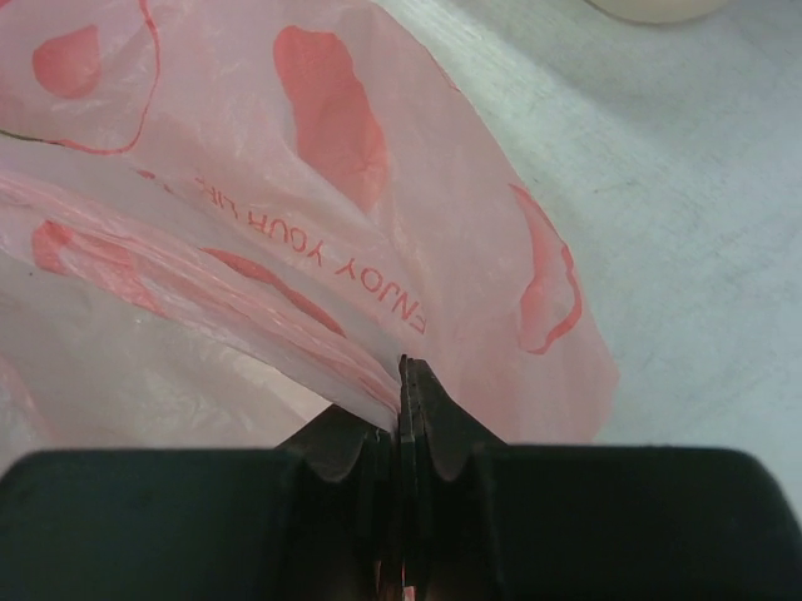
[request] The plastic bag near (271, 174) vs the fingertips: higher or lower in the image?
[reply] Higher.
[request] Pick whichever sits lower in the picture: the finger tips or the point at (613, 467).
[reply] The point at (613, 467).
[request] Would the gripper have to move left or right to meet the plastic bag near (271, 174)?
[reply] Left.
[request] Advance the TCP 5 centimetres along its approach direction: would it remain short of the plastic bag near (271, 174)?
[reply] Yes.
